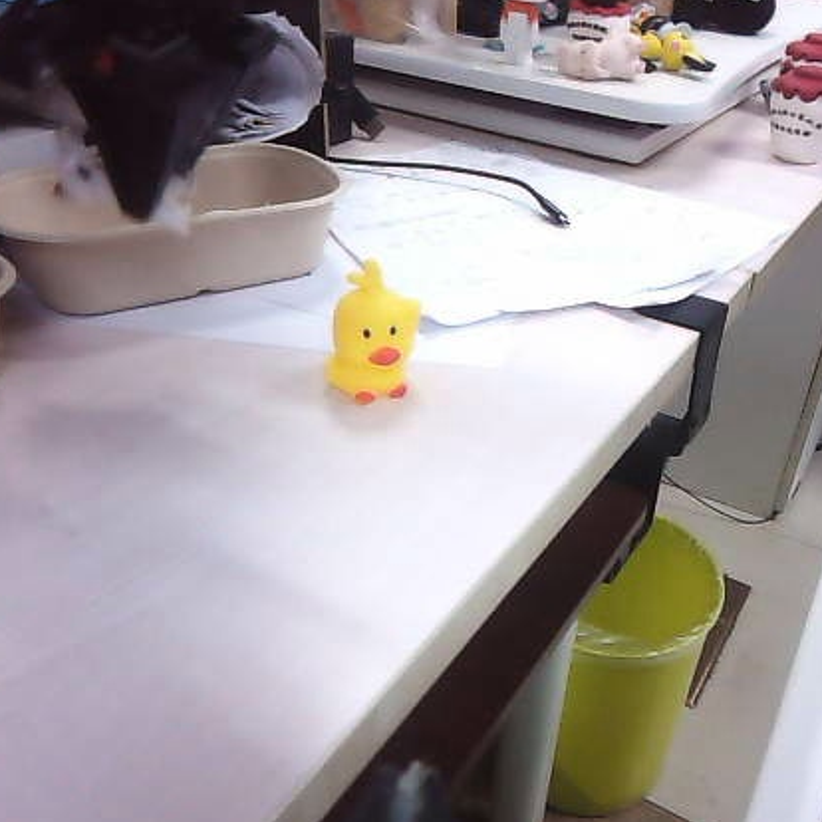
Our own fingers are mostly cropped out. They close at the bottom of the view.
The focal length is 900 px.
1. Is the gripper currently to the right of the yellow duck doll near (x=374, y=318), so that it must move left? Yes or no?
yes
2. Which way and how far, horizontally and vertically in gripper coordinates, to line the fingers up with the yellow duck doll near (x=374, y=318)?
Move 4.8 centimeters left and 6.3 centimeters down.
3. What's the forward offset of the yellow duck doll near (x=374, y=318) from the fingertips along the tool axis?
30.0 centimeters from the fingertips.
